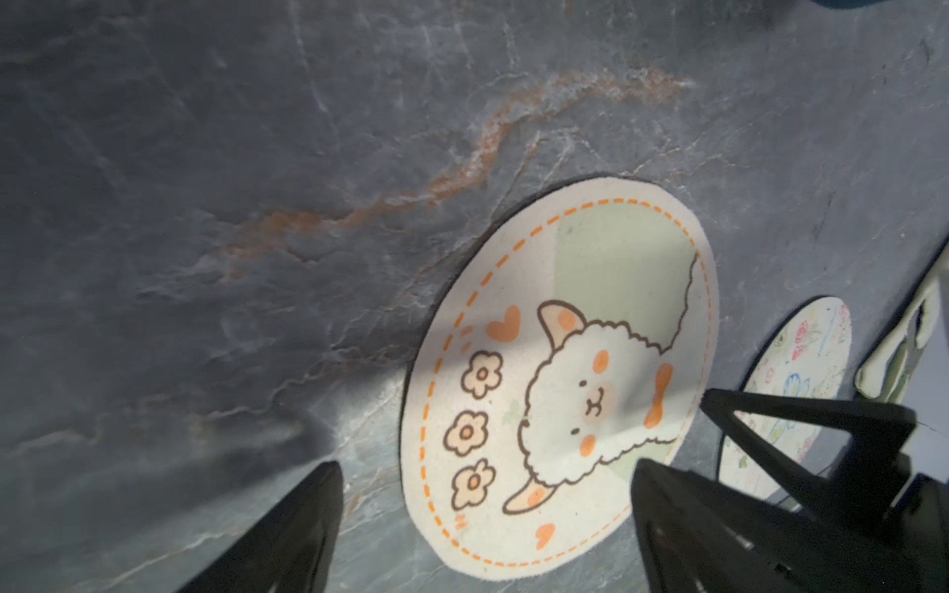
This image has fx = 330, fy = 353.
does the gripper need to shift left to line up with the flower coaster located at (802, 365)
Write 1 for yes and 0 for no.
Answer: 0
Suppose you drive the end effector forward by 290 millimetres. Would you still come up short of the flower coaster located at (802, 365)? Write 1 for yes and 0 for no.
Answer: 0
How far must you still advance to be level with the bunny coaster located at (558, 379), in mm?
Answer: 47 millimetres
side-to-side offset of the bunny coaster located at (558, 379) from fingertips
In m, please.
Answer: Right: 0.035 metres
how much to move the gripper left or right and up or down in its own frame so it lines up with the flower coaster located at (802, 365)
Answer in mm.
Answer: Right: 245 millimetres; down: 70 millimetres
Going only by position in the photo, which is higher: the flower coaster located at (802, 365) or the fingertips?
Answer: The flower coaster located at (802, 365)
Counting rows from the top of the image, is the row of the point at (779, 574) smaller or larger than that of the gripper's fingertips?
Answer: Larger
